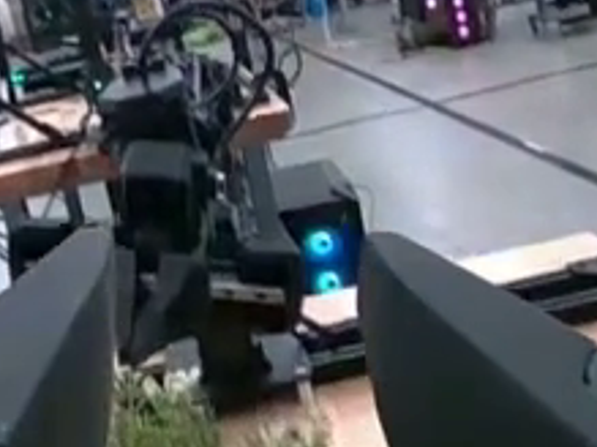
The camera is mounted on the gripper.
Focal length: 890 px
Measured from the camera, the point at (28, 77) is 2.9 meters away.
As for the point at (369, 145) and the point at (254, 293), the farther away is the point at (369, 145).
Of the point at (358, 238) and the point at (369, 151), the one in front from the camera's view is the point at (358, 238).
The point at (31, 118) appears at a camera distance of 2.2 meters.
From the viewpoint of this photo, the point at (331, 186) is 2.6 meters away.
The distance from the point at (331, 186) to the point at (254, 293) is 2.0 meters.
